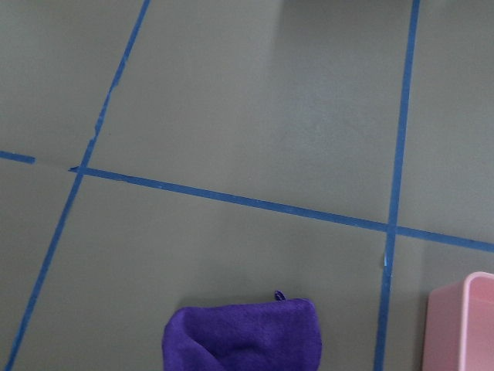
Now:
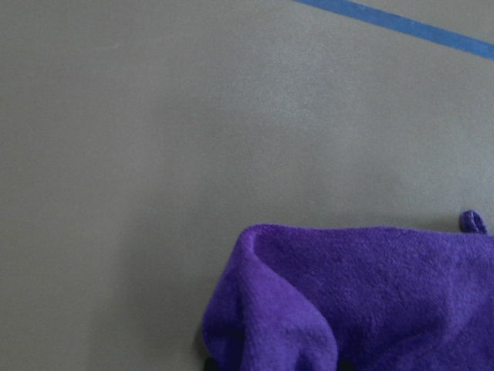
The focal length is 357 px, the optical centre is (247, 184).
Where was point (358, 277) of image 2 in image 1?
[219, 326]
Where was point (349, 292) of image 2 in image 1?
[216, 332]
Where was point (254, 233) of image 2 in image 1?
[180, 312]
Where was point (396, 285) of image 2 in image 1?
[235, 327]
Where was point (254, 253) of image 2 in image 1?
[180, 319]
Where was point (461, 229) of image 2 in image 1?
[276, 299]
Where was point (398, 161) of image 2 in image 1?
[248, 271]
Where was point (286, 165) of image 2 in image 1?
[200, 278]
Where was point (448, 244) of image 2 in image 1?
[256, 308]
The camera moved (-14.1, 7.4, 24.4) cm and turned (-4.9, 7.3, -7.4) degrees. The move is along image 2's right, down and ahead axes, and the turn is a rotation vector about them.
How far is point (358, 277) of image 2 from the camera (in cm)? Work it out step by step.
Match in image 1: (219, 326)
Lens distortion: small
With the camera's turn undone = (219, 326) rotated by (4.9, -7.3, 7.4) degrees = (158, 287)
Shift in x = 158 - 358 = -200 px
Pixels from centre = 158 - 247 = -89 px
Depth = (focal length * move right - pixels from centre * move ahead) / shift = (357 * (-14.1) - (-89) * 24.4) / (-200) = (-5033.7 - (-2171.6)) / (-200) = -2862.1 / (-200) = 14.3 cm
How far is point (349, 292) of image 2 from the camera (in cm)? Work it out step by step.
Match in image 1: (216, 332)
Lens distortion: small
With the camera's turn undone = (216, 332) rotated by (4.9, -7.3, 7.4) degrees = (154, 292)
Shift in x = 154 - 349 = -195 px
Pixels from centre = 154 - 247 = -93 px
Depth = (focal length * move right - pixels from centre * move ahead) / shift = (357 * (-14.1) - (-93) * 24.4) / (-195) = (-5033.7 - (-2269.2)) / (-195) = -2764.5 / (-195) = 14.2 cm
